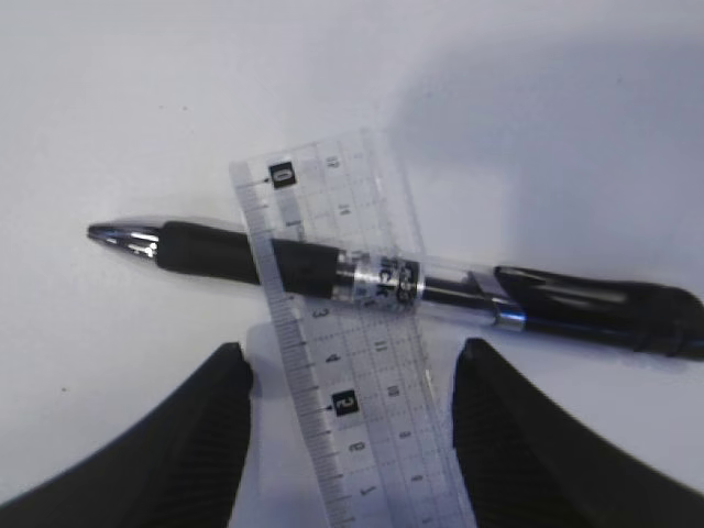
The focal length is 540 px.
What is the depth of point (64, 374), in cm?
12.8
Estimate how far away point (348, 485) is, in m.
0.126
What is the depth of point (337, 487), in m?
0.126
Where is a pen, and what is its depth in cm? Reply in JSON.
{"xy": [629, 314], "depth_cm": 11.8}
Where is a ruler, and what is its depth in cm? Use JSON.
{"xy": [358, 374], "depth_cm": 12.5}
